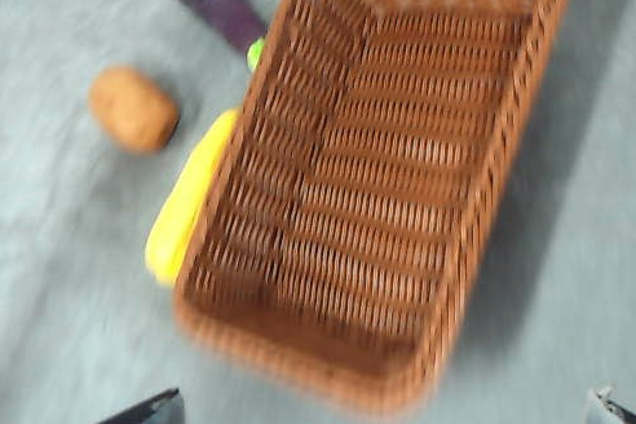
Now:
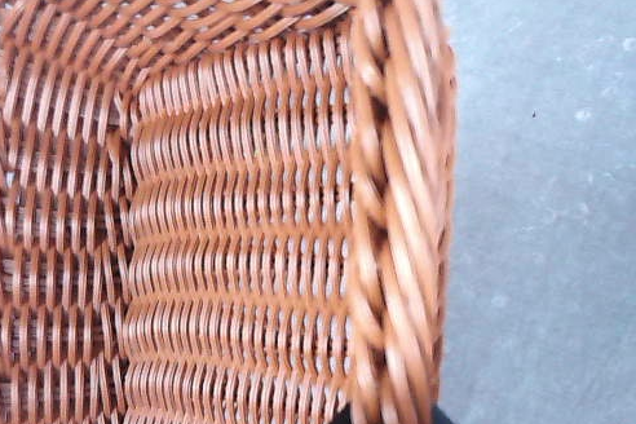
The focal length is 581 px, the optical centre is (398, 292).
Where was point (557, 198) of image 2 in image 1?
[632, 42]
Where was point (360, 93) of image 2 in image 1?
moved
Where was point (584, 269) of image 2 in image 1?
out of view
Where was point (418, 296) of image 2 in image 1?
moved
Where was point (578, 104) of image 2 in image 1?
out of view
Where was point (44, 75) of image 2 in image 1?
out of view
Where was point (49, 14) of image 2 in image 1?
out of view
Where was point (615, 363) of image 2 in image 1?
out of view
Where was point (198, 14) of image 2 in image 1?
out of view
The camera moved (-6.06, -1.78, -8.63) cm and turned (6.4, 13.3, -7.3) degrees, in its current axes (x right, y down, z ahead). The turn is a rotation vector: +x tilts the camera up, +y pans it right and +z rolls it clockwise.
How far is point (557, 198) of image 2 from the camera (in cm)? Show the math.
Same point in image 1: (632, 42)
Lens distortion: small
With the camera's turn undone = (632, 42) rotated by (-6.4, -13.3, 7.3) degrees = (503, 149)
Parallax in x = 503 - 557 = -54 px
Pixels from centre = 503 - 398 = 105 px
Depth = (focal length * move right - pixels from centre * move ahead) / parallax = (581 * (-6.06) - 105 * (-8.63)) / (-54) = (-3520.86 - (-906.15)) / (-54) = -2614.71 / (-54) = 48.4 cm
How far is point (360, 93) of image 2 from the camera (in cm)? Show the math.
Same point in image 1: it moved, so can't triangulate
Depth by eye ≈ 10.4 cm
